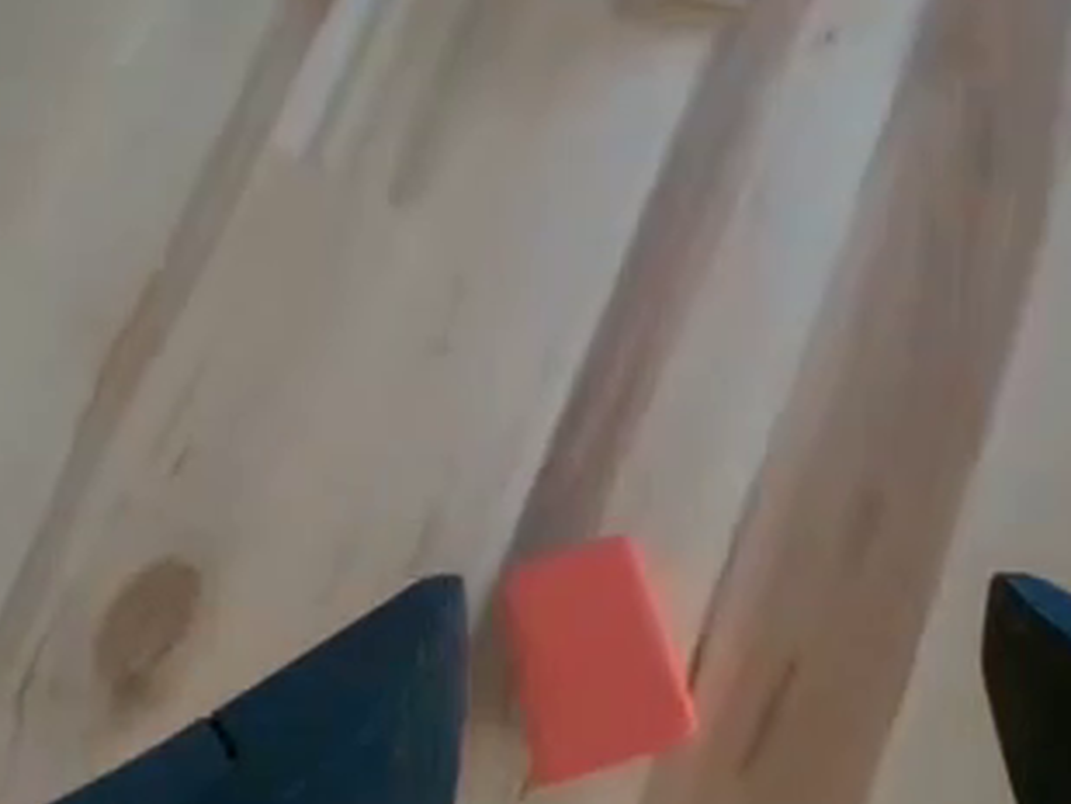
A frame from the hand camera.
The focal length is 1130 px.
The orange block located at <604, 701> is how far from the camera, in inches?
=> 8.4 inches.
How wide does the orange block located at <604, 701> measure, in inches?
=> 1.2 inches.
